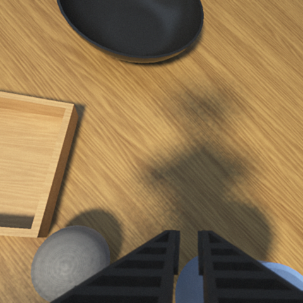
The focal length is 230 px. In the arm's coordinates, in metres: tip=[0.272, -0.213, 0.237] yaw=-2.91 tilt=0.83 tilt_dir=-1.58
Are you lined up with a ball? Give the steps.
Ball: at (68, 260)
Going straight down, the gripper lands at: (149, 236)
Error right in the picture ≈ -0.061 m
Error up in the picture ≈ -0.018 m
Picture right, in the arm's axes = (cos(yaw), sin(yaw)) = (cos(-2.91), sin(-2.91)) = (-0.973, -0.230)
Picture up, in the arm's axes = (-sin(yaw), cos(yaw)) = (0.230, -0.973)
Move = error right × picture right + error up × picture up = -0.061 × (-0.973, -0.230) + (-0.018) × (0.230, -0.973) = (0.055, 0.032) m
Goal = tip + move = (0.272, -0.213) + (0.055, 0.032) = (0.327, -0.181) m
Distance to move = √(0.055² + 0.032²) = 0.064 m
Lined up (within 0.02 m)? 0.064 ≥ 0.02, so no
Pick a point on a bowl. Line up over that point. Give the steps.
Bowl: at (136, 26)
Going straight down, the gripper lands at: (149, 236)
Error right in the picture ≈ -0.039 m
Error up in the picture ≈ 0.267 m
Picture right, in the arm's axes = (cos(yaw), sin(yaw)) = (cos(-2.91), sin(-2.91)) = (-0.973, -0.230)
Picture up, in the arm's axes = (-sin(yaw), cos(yaw)) = (0.230, -0.973)
Move = error right × picture right + error up × picture up = -0.039 × (-0.973, -0.230) + 0.267 × (0.230, -0.973) = (0.099, -0.251) m
Goal = tip + move = (0.272, -0.213) + (0.099, -0.251) = (0.371, -0.464) m
Distance to move = √(0.099² + (-0.251)²) = 0.270 m
Lined up before moving (within 0.02 m)? 0.270 ≥ 0.02, so no
